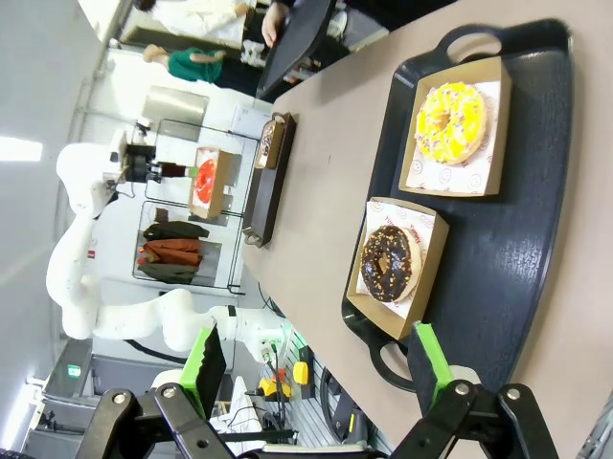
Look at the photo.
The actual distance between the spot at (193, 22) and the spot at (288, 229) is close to 193 cm.
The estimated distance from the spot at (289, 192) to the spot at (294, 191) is 4 cm.
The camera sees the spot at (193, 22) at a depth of 192 cm.
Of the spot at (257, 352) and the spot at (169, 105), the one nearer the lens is the spot at (257, 352).
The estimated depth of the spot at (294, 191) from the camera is 84 cm.
